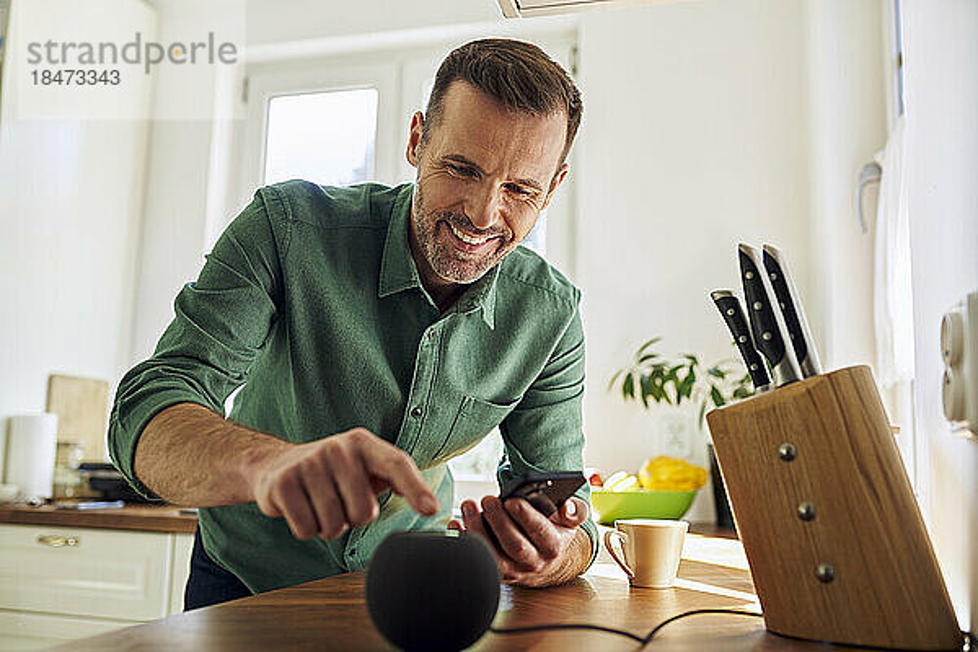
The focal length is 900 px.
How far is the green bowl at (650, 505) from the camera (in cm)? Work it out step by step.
Edges: (590, 502), (695, 501)
Actual size ≈ 24.4 cm
Size in pixels = √((695 - 590)² + (502 - 501)²) = 105 px
Distance = focal length × actual size / size in pixels = 900 × 24.4 / 105 = 209.1 cm
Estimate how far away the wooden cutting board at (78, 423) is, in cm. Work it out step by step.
Edges: (83, 376), (83, 460)
Actual size ≈ 28.1 cm
Size in pixels = 460 - 376 = 84 px
Distance = focal length × actual size / size in pixels = 900 × 28.1 / 84 = 301.1 cm
